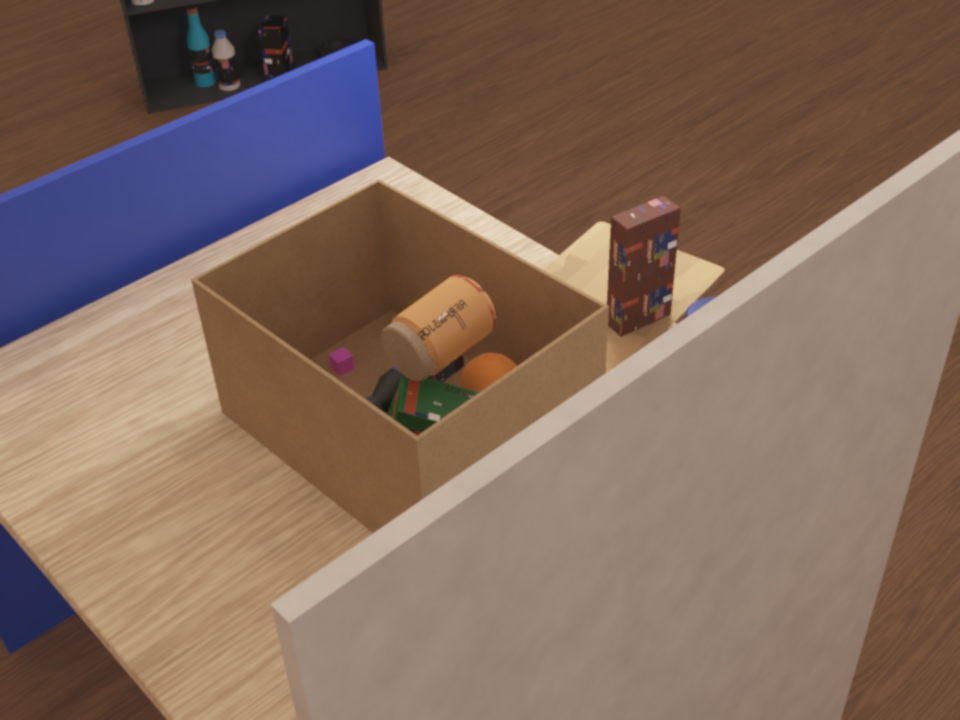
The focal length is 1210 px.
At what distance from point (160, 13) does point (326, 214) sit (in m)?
2.178

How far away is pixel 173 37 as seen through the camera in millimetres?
3515

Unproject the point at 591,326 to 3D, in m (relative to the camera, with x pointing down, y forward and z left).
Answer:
(-0.038, 1.383, -0.127)

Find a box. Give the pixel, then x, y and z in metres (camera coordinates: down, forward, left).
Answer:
[642,265], at (-0.127, 1.626, -0.218)

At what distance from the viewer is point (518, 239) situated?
73.82 inches

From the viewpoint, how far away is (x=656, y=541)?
1.073 m

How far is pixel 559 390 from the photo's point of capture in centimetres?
139.7

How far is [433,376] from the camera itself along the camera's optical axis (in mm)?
1487

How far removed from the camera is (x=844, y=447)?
4.263 feet

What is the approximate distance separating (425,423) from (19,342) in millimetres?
687

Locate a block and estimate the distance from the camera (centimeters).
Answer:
[341, 361], 162.9 centimeters

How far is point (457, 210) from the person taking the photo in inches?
76.40

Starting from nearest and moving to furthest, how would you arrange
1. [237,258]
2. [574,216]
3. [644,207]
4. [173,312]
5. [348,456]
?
1. [348,456]
2. [237,258]
3. [644,207]
4. [173,312]
5. [574,216]

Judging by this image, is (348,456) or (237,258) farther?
(237,258)

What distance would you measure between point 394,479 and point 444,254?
1.229 feet

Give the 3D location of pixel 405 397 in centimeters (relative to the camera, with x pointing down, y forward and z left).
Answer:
(4.3, 139.3, 8.6)

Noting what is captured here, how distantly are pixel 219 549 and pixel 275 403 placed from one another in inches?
7.21

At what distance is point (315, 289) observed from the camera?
161.3cm

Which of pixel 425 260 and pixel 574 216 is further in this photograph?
pixel 574 216
